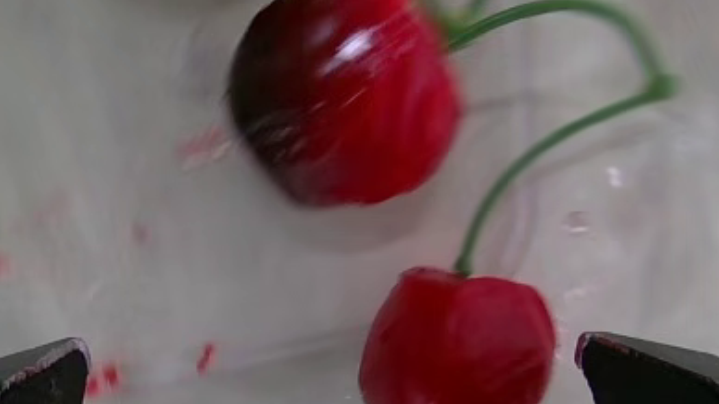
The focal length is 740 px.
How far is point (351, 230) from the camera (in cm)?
11.6
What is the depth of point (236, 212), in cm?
11.4
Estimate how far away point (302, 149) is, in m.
0.105
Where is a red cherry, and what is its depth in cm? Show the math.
Location: (347, 106)
Endpoints: (238, 128), (446, 59)
Apparent size = sqrt((446 - 238)^2 + (128 - 59)^2) = 219 px
Real size: about 3.1 cm
Depth = focal length * real size / apparent size = 740 * 3.1 / 219 = 10.5 cm
